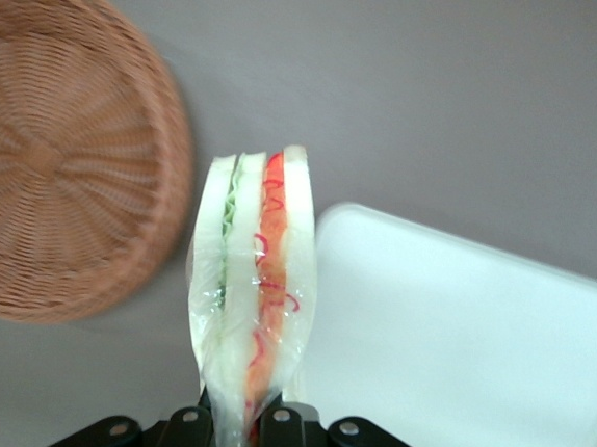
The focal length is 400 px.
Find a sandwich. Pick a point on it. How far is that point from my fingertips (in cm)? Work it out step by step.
Where the fingertips would meet: pixel (248, 384), depth ≈ 16.3 cm
Sandwich: pixel (253, 301), depth ≈ 13.7 cm
Forward = object depth − fingertip depth = 13.7 − 16.3 = -2.6 cm
Right of the fingertips ≈ 0.4 cm
Down from the fingertips ≈ -3.6 cm
Total distance = √(forward² + right² + down²) = √((-2.6)² + 0.4² + (-3.6)²) = 4.5 cm
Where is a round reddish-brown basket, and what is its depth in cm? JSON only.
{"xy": [43, 157], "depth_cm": 37.8}
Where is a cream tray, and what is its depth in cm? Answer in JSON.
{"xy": [463, 333], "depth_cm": 42.0}
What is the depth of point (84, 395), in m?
0.440
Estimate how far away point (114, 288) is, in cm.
36.2
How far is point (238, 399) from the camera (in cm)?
12.3
